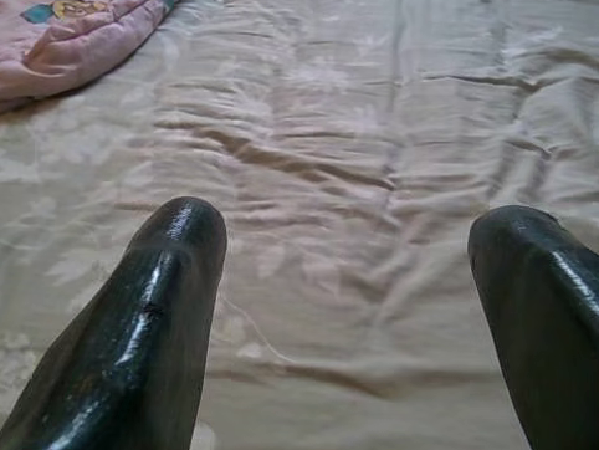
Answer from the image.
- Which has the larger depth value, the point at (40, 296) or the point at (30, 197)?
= point at (30, 197)
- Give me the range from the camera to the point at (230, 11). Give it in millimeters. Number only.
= 727
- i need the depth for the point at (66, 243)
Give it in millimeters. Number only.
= 414
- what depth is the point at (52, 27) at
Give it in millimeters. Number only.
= 554
